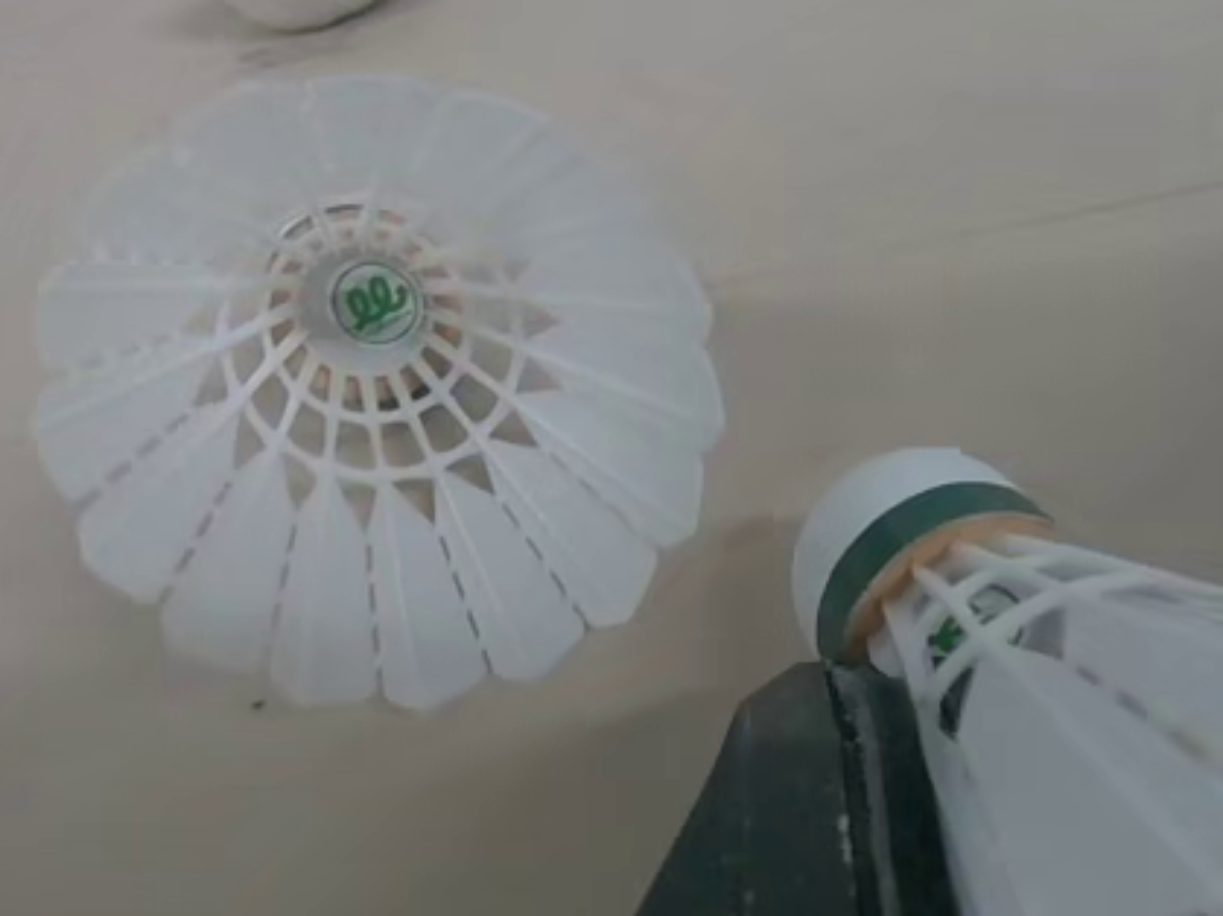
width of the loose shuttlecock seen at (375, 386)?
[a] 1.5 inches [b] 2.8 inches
[b] 2.8 inches
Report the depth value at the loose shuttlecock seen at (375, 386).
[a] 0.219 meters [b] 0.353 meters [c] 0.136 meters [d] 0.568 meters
[c] 0.136 meters
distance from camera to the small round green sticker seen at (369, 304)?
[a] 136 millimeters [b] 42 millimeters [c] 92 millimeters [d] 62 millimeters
[a] 136 millimeters
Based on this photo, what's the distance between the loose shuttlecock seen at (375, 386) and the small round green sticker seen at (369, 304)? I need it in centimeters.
1.0 centimeters
